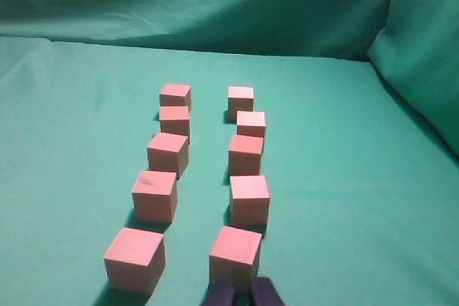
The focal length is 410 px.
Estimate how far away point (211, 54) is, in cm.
65.4
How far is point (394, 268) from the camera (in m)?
0.306
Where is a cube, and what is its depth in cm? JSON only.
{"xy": [134, 259], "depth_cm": 26.6}
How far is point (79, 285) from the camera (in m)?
0.280
